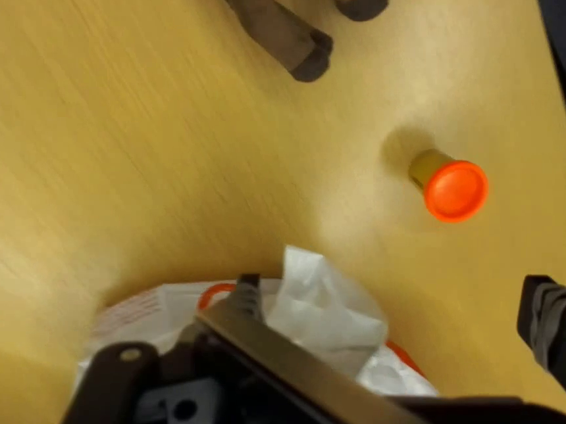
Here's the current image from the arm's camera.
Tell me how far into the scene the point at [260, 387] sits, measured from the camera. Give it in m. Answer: Around 0.090 meters.
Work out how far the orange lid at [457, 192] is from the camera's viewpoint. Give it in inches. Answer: Estimated at 14.8 inches.
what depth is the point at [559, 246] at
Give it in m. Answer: I'd say 0.476 meters.
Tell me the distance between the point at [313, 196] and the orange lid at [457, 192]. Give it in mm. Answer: My estimate is 118 millimeters.
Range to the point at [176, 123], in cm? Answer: The point at [176, 123] sits about 37.3 centimeters away.
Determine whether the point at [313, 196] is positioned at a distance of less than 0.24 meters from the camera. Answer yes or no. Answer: No.
